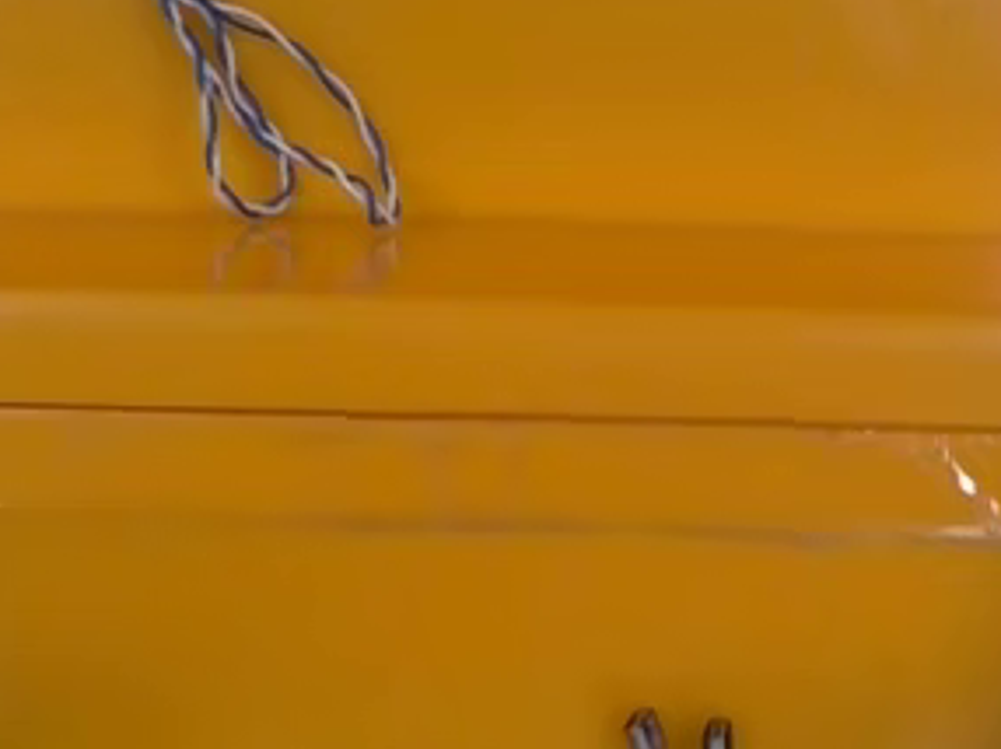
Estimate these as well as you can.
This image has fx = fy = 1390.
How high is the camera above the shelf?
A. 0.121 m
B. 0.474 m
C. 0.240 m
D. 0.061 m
C
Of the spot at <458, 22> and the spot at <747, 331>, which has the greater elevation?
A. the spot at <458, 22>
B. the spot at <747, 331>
B
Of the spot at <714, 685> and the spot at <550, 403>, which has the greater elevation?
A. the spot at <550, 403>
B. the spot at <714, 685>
A
